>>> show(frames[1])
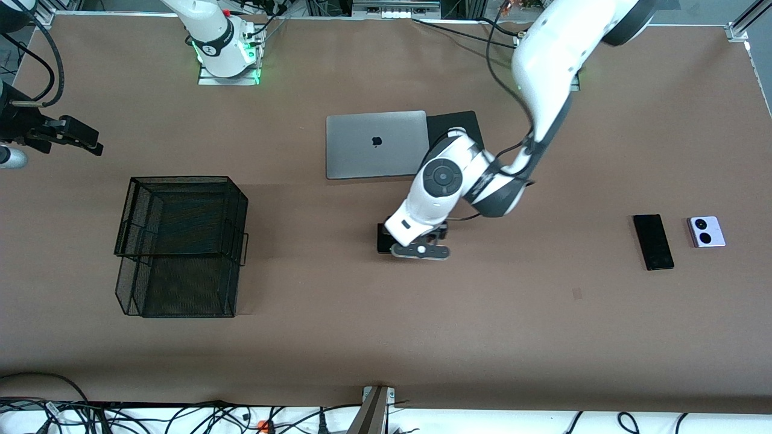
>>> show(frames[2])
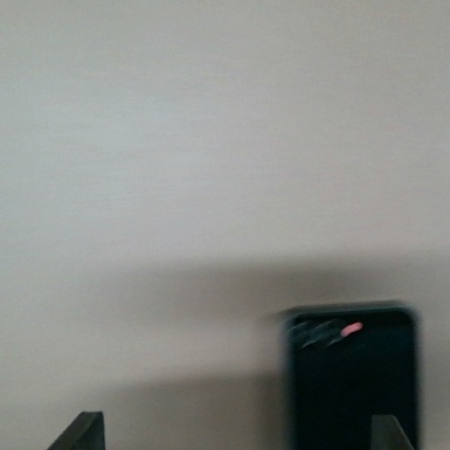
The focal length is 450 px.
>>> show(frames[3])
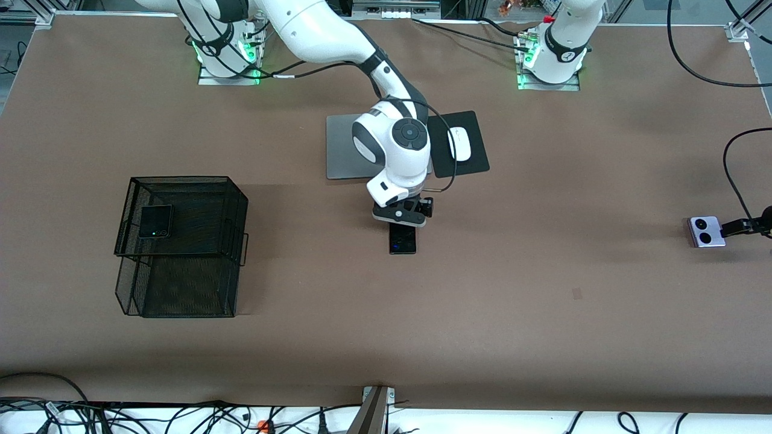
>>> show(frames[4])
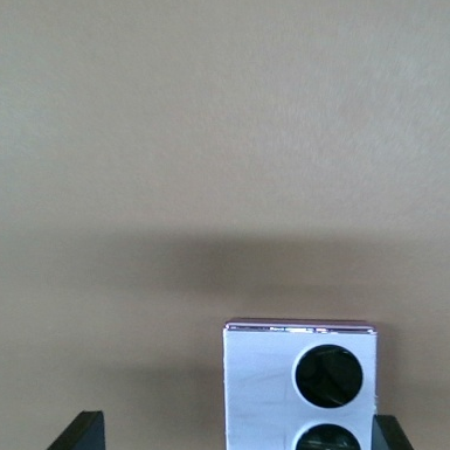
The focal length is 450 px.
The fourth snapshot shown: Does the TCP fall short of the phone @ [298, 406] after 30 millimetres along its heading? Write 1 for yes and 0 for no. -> 1
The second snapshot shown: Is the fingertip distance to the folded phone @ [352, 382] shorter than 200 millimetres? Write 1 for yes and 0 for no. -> 1
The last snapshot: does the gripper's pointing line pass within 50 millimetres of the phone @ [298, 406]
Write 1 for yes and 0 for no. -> 1
